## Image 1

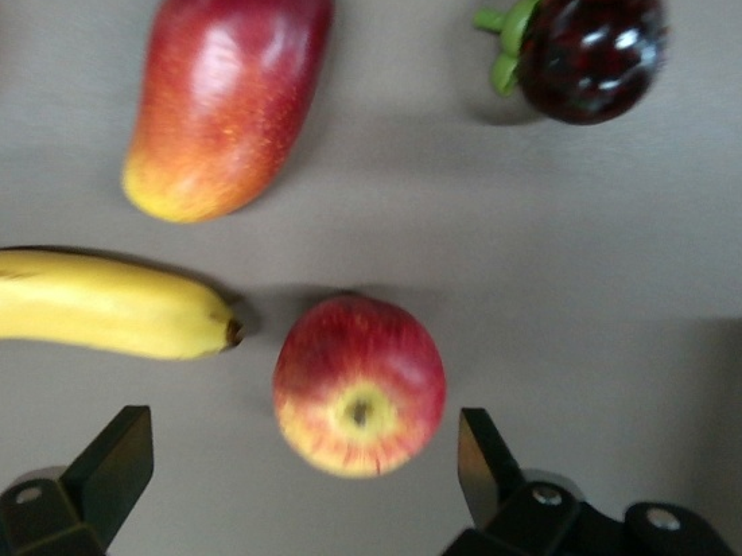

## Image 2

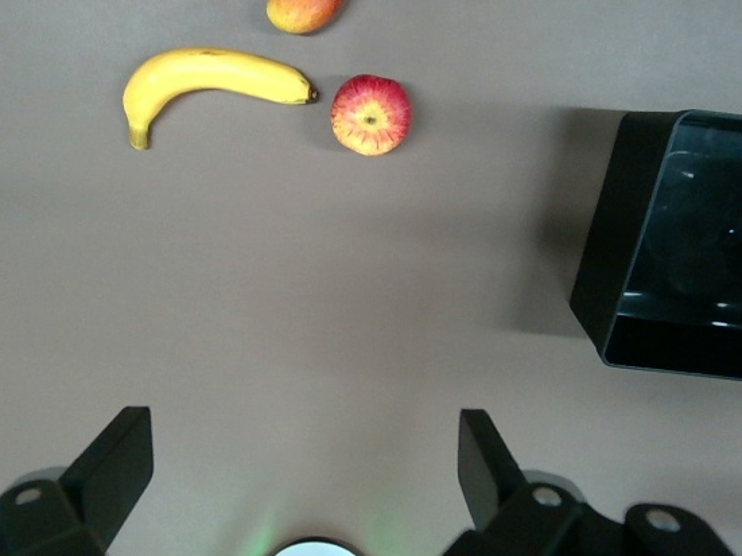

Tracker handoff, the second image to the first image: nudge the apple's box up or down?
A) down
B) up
A
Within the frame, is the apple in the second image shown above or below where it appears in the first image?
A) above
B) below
A
